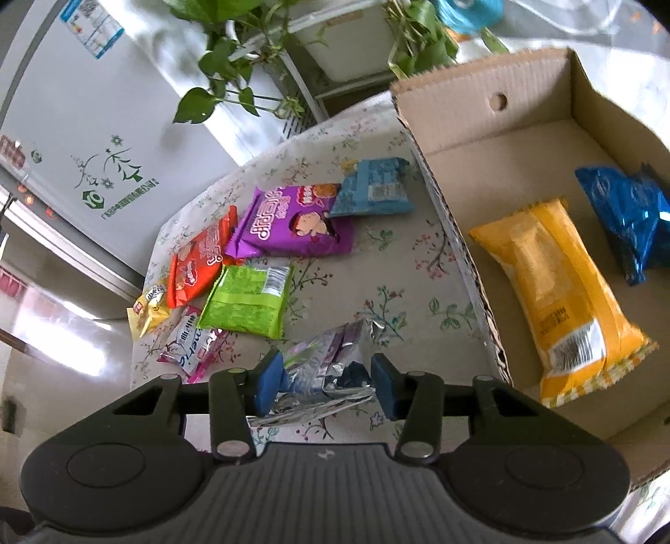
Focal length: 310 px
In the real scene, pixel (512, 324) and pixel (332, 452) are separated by 15.8cm, point to point.
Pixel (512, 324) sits 16.6cm from the camera.
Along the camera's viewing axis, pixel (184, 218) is 44.2cm out.
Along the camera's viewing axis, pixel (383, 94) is 38.2cm out.
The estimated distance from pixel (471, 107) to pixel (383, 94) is 21.3cm.
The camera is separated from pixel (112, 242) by 63.2cm.
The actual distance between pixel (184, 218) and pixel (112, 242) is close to 35.8cm.
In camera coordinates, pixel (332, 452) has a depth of 5.6cm.
